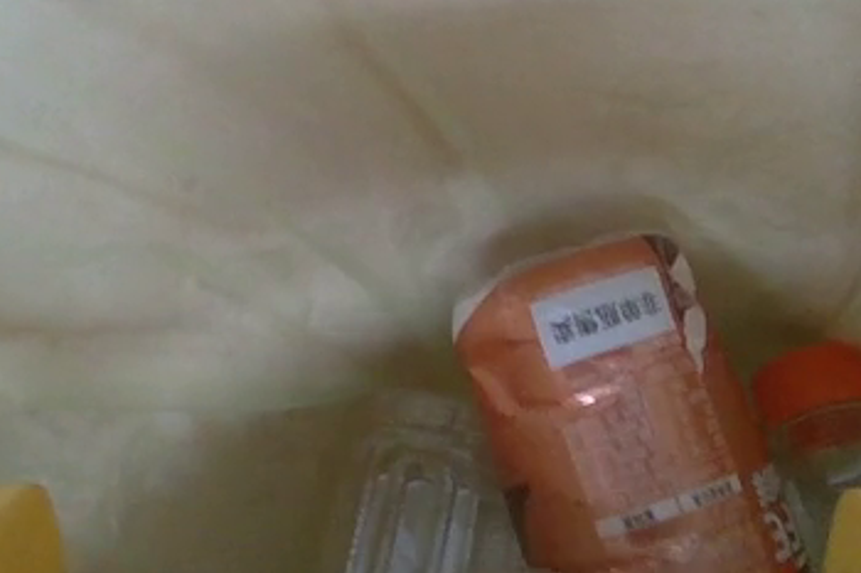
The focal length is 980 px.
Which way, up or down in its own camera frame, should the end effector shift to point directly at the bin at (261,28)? Up
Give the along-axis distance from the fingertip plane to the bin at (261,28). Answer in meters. 0.077 m
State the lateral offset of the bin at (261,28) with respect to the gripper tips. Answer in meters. 0.028 m left
